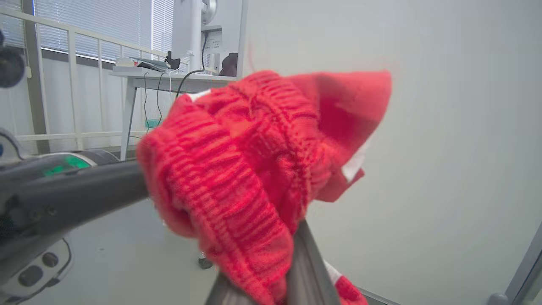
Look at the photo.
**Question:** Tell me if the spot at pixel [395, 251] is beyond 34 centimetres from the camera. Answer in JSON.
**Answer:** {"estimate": true}

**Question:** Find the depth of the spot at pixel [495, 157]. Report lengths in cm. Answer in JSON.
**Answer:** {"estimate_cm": 45.1}

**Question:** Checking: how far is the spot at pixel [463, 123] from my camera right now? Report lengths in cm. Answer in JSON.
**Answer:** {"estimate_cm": 48.8}

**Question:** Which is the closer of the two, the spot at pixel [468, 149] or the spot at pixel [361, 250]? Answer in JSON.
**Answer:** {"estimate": "spot at pixel [468, 149]"}

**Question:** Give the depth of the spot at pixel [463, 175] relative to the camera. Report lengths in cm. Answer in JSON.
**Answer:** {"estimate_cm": 49.3}

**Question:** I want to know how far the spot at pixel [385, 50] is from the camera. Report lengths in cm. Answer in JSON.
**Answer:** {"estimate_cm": 54.8}

